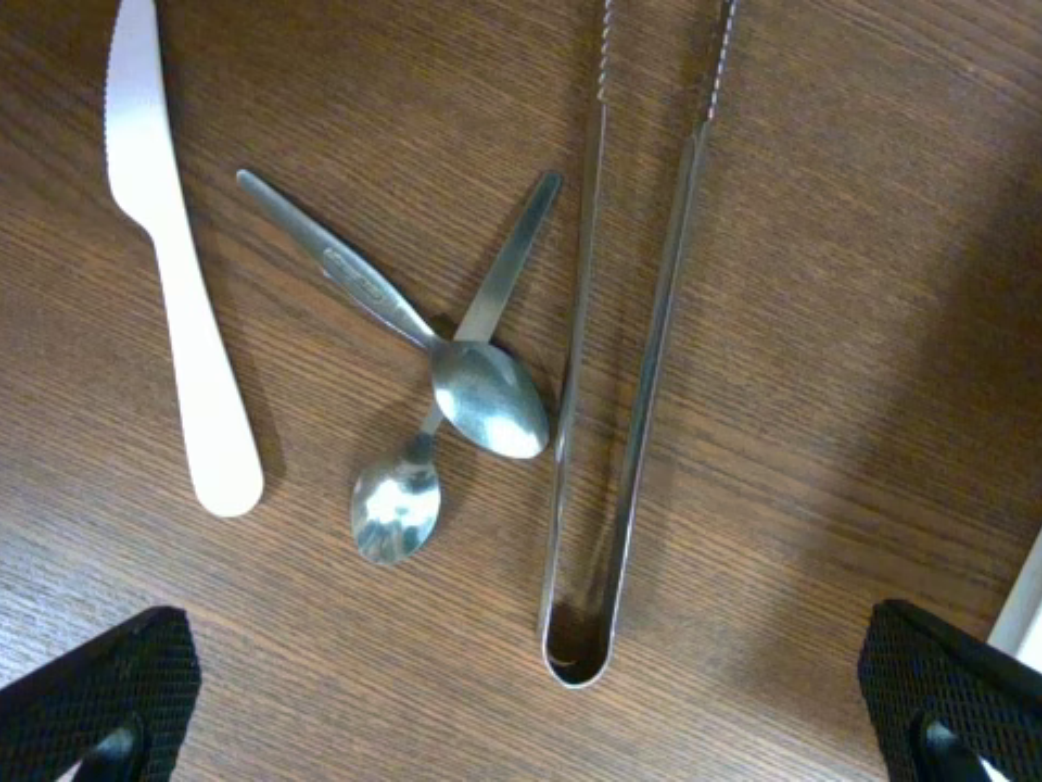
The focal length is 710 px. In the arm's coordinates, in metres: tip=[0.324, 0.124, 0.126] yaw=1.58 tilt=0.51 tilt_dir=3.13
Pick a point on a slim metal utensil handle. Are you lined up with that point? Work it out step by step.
Slim metal utensil handle: at (578, 672)
Going straight down, the gripper lands at: (524, 518)
Offset right in the image: about 0.018 m
Offset up in the image: about -0.050 m
Image right, in the arm's axes = (cos(yaw), sin(yaw)) = (cos(1.58), sin(1.58)) = (-0.009, 1.000)
Image up, in the arm's axes = (-sin(yaw), cos(yaw)) = (-1.000, -0.009)
Move = offset right * image right + offset up * image up = 0.018 * (-0.009, 1.000) + (-0.050) * (-1.000, -0.009) = (0.050, 0.018) m
Goal = tip + move = (0.324, 0.124) + (0.050, 0.018) = (0.374, 0.142) m
Length of the move = sqrt(0.050^2 + 0.018^2) = 0.053 m
Lined up (within 0.02 m)? 0.053 >= 0.02, so no
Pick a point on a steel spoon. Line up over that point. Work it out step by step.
Steel spoon: at (485, 389)
Going straight down, the gripper lands at: (524, 518)
Offset right in the image: about -0.013 m
Offset up in the image: about 0.041 m
Image right, in the arm's axes = (cos(yaw), sin(yaw)) = (cos(1.58), sin(1.58)) = (-0.009, 1.000)
Image up, in the arm's axes = (-sin(yaw), cos(yaw)) = (-1.000, -0.009)
Move = offset right * image right + offset up * image up = -0.013 * (-0.009, 1.000) + 0.041 * (-1.000, -0.009) = (-0.041, -0.013) m
Goal = tip + move = (0.324, 0.124) + (-0.041, -0.013) = (0.283, 0.111) m
Length of the move = sqrt((-0.041)^2 + (-0.013)^2) = 0.043 m
Lined up already (within 0.02 m)? 0.043 >= 0.02, so no
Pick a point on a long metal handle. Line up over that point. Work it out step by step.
Long metal handle: at (346, 268)
Going straight down, the gripper lands at: (524, 518)
Offset right in the image: about -0.059 m
Offset up in the image: about 0.081 m
Image right, in the arm's axes = (cos(yaw), sin(yaw)) = (cos(1.58), sin(1.58)) = (-0.009, 1.000)
Image up, in the arm's axes = (-sin(yaw), cos(yaw)) = (-1.000, -0.009)
Move = offset right * image right + offset up * image up = -0.059 * (-0.009, 1.000) + 0.081 * (-1.000, -0.009) = (-0.080, -0.060) m
Goal = tip + move = (0.324, 0.124) + (-0.080, -0.060) = (0.244, 0.064) m
Length of the move = sqrt((-0.080)^2 + (-0.060)^2) = 0.100 m
Lined up already (within 0.02 m)? 0.100 >= 0.02, so no
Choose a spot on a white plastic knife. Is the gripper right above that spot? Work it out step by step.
White plastic knife: at (144, 177)
Going straight down, the gripper lands at: (524, 518)
Offset right in the image: about -0.124 m
Offset up in the image: about 0.108 m
Image right, in the arm's axes = (cos(yaw), sin(yaw)) = (cos(1.58), sin(1.58)) = (-0.009, 1.000)
Image up, in the arm's axes = (-sin(yaw), cos(yaw)) = (-1.000, -0.009)
Move = offset right * image right + offset up * image up = -0.124 * (-0.009, 1.000) + 0.108 * (-1.000, -0.009) = (-0.107, -0.125) m
Goal = tip + move = (0.324, 0.124) + (-0.107, -0.125) = (0.217, -0.001) m
Length of the move = sqrt((-0.107)^2 + (-0.125)^2) = 0.165 m
Lined up (within 0.02 m)? 0.165 >= 0.02, so no
